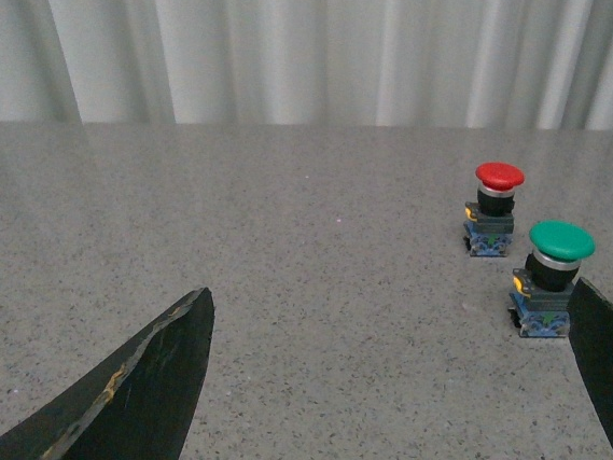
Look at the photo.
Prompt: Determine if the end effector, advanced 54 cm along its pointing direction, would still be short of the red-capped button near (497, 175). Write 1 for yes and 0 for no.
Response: 0

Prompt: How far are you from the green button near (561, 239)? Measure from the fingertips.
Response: About 20.3 cm

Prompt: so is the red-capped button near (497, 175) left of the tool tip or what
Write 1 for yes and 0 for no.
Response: 0

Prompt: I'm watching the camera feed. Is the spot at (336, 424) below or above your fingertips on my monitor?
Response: Below

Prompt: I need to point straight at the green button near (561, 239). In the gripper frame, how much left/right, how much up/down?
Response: Right: 12.4 cm / down: 7.8 cm

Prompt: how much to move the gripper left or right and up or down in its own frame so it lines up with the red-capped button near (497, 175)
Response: Right: 11.3 cm / down: 7.9 cm

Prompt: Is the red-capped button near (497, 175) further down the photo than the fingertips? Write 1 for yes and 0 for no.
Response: 0

